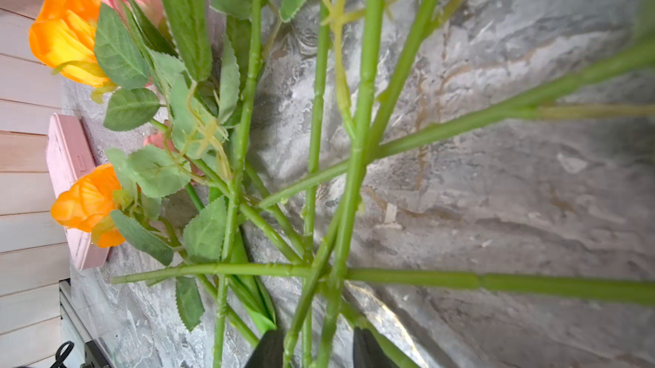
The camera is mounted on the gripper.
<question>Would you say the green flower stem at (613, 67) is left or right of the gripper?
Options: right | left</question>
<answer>right</answer>
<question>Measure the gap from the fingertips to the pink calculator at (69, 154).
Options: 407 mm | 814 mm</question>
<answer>407 mm</answer>
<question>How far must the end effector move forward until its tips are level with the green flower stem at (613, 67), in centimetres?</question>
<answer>1.8 cm</answer>
